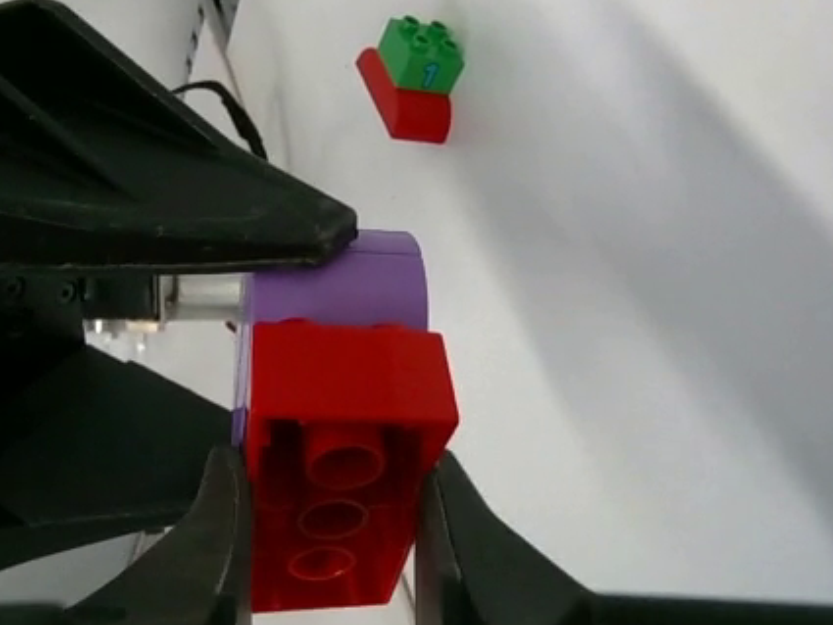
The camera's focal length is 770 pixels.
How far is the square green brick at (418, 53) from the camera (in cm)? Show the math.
Physical size ≈ 4.3 cm
Edges: (378, 47), (464, 61)
Size in the image = √((464 − 378)² + (61 − 47)²) = 87 px
Depth = focal length × physical size / size in the image = 770 × 4.3 / 87 = 38.1 cm
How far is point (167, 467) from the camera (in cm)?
17.9
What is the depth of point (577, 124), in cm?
31.1
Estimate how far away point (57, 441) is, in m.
0.183
